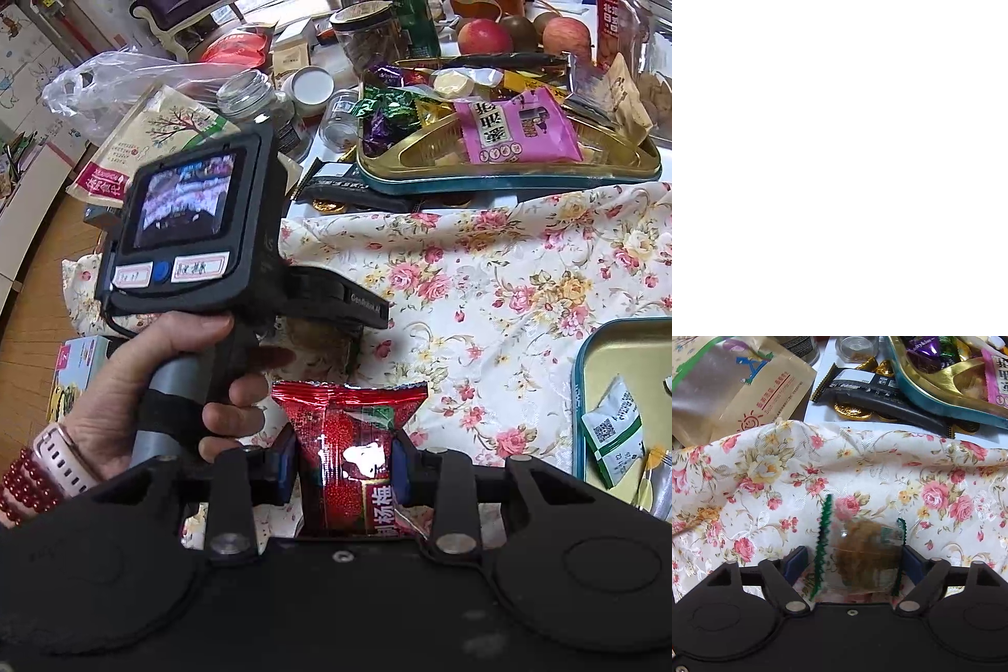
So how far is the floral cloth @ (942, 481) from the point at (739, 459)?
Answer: ~17.7 cm
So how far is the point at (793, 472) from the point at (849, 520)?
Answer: ~6.3 cm
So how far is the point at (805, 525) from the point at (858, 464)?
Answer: ~7.0 cm
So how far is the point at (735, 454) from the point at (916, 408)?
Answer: ~15.6 cm
